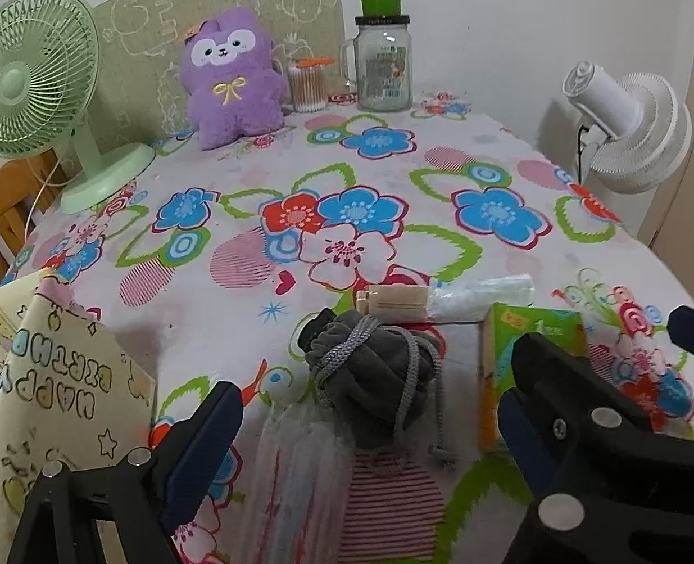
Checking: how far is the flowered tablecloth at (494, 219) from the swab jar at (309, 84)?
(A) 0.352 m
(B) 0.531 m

A

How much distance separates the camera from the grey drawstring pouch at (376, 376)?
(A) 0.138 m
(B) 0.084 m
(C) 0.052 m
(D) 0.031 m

A

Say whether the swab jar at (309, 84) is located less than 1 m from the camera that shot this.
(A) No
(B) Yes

B

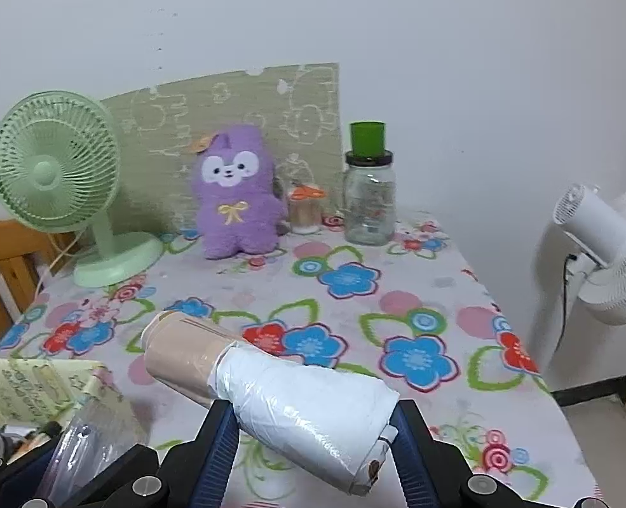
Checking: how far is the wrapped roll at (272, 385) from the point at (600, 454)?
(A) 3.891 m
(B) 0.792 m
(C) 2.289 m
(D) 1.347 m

D

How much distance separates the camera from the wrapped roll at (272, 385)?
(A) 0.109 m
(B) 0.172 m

A

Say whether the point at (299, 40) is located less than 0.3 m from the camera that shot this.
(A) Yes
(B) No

B

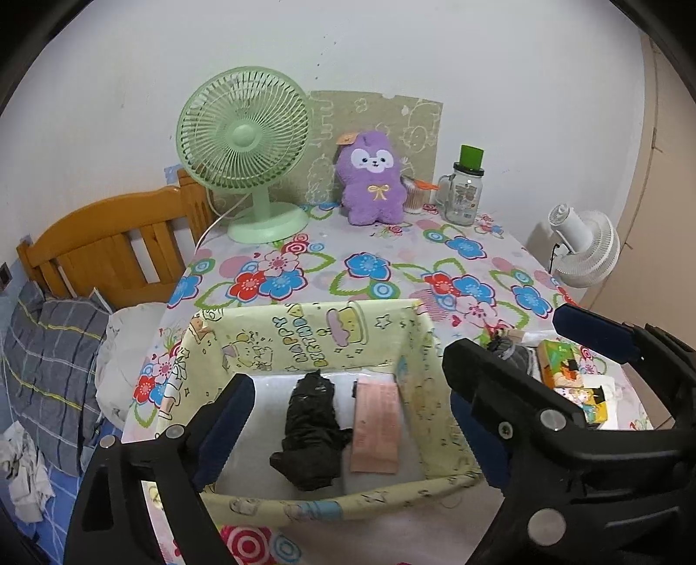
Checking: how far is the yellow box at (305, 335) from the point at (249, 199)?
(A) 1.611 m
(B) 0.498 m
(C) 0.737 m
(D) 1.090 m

B

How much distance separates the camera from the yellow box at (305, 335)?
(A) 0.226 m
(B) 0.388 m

A

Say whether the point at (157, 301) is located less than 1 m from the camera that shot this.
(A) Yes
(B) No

A

